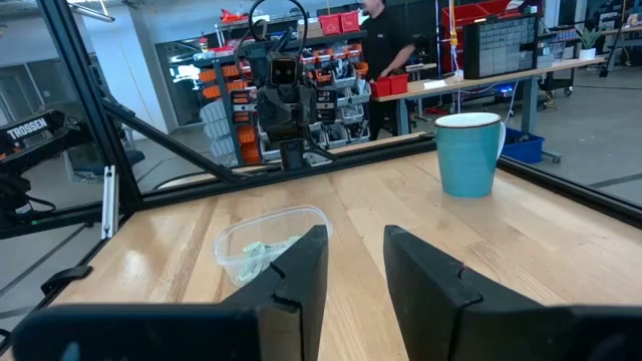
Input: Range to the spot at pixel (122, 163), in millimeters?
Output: 647 millimeters
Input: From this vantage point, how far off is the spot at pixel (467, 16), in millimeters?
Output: 2732 millimeters
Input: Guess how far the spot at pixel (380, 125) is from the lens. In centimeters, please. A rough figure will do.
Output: 244 centimeters
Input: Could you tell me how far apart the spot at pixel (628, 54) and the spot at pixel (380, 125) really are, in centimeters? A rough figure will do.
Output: 461 centimeters
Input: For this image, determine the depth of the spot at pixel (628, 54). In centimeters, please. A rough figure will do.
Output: 453 centimeters
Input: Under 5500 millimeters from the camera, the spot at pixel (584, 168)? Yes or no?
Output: Yes
